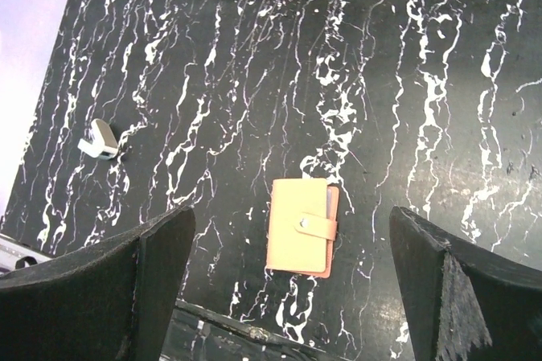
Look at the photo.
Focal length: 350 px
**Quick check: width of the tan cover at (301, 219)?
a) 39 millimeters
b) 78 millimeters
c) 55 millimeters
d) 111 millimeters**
b

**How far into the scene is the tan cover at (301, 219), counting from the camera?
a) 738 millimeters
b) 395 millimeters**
b

